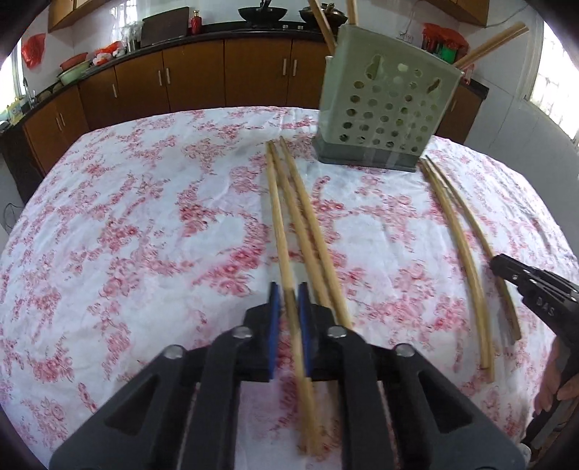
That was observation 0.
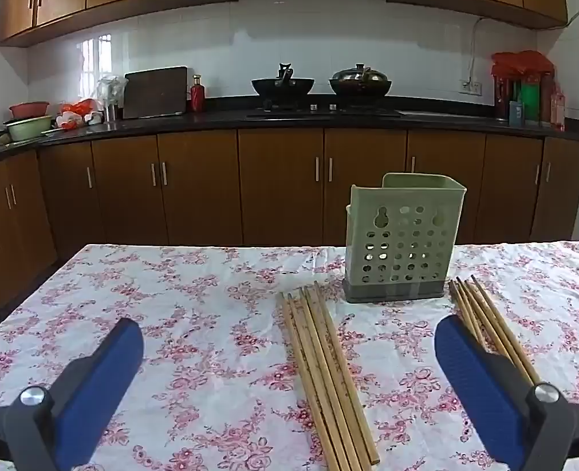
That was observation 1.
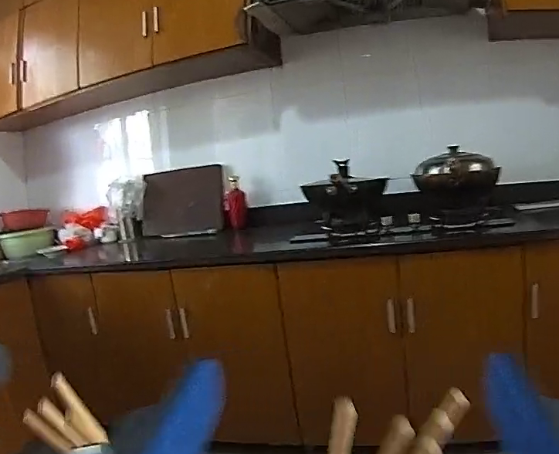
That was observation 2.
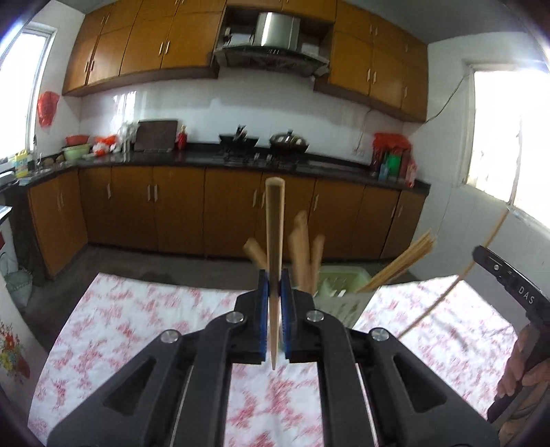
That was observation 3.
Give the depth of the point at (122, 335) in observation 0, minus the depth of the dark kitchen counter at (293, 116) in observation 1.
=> -1379 mm.
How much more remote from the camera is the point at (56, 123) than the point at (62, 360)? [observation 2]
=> ~571 mm.
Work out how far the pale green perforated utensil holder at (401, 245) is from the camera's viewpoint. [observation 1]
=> ~378 mm.
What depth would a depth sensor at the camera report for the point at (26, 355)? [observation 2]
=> ~1737 mm.
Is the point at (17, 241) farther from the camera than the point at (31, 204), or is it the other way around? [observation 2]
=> The point at (31, 204).
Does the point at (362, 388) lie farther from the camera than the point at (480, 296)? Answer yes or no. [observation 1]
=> No.
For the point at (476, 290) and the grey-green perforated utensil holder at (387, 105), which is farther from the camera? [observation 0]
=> The grey-green perforated utensil holder at (387, 105).
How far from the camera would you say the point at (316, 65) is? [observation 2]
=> ~1896 mm.
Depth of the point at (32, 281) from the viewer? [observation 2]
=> ~1797 mm.
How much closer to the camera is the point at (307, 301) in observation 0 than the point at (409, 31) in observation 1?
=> 1617 mm.
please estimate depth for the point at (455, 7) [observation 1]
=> ~1569 mm.
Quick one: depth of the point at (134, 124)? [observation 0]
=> ~263 mm.
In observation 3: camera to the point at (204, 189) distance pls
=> ~1314 mm.
